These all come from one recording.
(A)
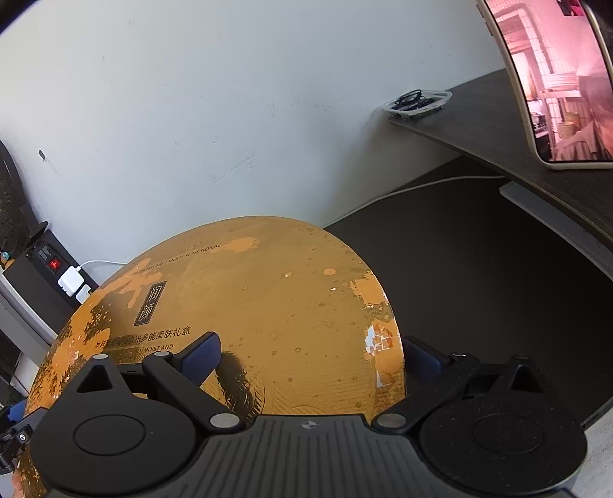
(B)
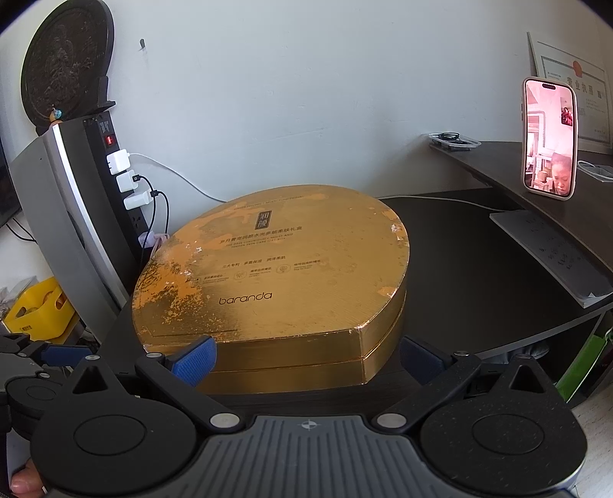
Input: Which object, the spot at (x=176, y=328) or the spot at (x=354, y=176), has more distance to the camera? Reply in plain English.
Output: My answer is the spot at (x=354, y=176).
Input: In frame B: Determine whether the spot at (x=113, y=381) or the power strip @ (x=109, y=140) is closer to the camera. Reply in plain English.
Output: It's the spot at (x=113, y=381).
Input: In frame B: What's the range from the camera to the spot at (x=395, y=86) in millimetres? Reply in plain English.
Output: 519 millimeters or so.
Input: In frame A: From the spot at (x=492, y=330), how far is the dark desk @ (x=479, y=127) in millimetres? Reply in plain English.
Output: 215 millimeters
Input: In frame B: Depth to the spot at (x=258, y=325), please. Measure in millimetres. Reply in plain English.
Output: Maybe 254 millimeters.
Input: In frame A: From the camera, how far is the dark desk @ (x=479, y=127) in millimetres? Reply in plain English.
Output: About 246 millimeters.
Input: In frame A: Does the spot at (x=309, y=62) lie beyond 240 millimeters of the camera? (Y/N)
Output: Y
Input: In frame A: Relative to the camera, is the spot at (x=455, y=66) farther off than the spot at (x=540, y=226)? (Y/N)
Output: Y
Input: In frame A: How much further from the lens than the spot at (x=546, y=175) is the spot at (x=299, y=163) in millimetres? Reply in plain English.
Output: It's 329 millimeters deeper.
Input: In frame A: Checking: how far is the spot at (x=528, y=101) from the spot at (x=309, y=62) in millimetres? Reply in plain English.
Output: Approximately 361 millimeters.
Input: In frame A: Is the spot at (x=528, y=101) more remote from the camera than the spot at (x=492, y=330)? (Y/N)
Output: N
